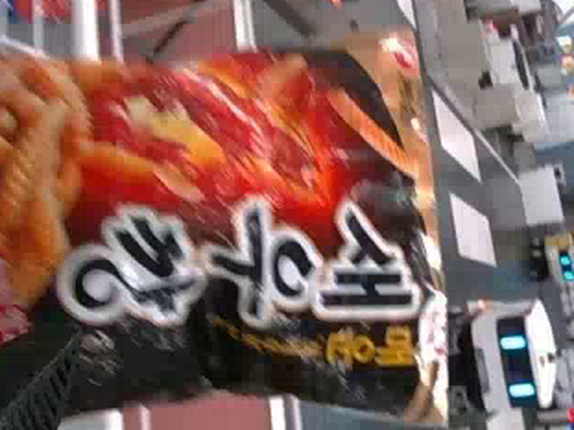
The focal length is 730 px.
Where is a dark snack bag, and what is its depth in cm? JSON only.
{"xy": [222, 215], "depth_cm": 25.9}
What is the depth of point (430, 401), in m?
0.291
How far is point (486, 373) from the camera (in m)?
3.926
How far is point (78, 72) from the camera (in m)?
0.281
